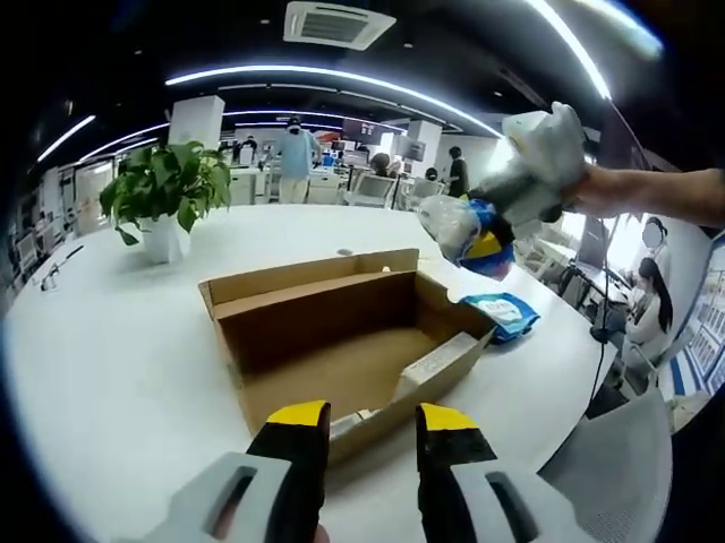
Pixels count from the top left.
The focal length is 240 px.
<question>Is point (303,147) farther from the camera than point (235,261), or is it the other way around?</question>
<answer>point (303,147)</answer>
<question>Which one is closer to the lens, point (344,126) or point (500,181), in this image?</question>
<answer>point (500,181)</answer>
<question>Quick one: how much further out is point (232,143) than point (469,115)?</question>
<answer>approximately 65 cm</answer>
<question>Are the camera and point (339,264) separated by more than 90 cm? Reply YES or NO.</question>
<answer>NO</answer>
